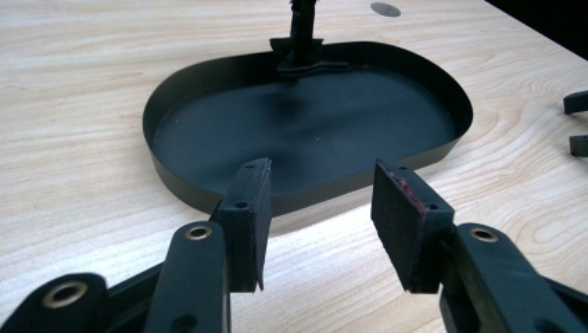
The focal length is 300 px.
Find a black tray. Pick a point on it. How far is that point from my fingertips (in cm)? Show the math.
Where the fingertips would meet: pixel (319, 186), depth ≈ 11.4 cm
Black tray: pixel (232, 114), depth ≈ 27.0 cm
Ahead = object depth − fingertip depth = 27.0 − 11.4 = 15.6 cm
Right of the fingertips ≈ -6.5 cm
Down from the fingertips ≈ -5.4 cm
Total distance = √(ahead² + right² + down²) = √(15.6² + (-6.5)² + (-5.4)²) = 17.7 cm
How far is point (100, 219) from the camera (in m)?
0.194
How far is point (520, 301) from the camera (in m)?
0.050
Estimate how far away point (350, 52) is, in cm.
32.9
